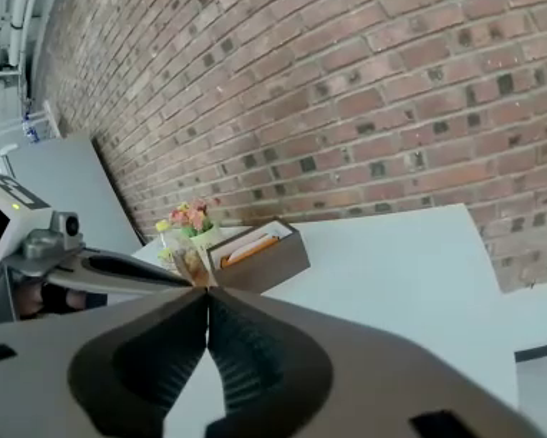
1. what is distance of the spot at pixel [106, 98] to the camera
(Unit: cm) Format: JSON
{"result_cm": 77.4}
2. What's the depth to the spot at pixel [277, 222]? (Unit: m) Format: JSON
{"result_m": 0.558}
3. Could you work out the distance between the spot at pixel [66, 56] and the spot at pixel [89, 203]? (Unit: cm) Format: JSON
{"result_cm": 102.1}
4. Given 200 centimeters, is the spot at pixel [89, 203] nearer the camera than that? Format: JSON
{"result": true}
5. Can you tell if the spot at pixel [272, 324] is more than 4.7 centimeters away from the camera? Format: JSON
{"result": true}
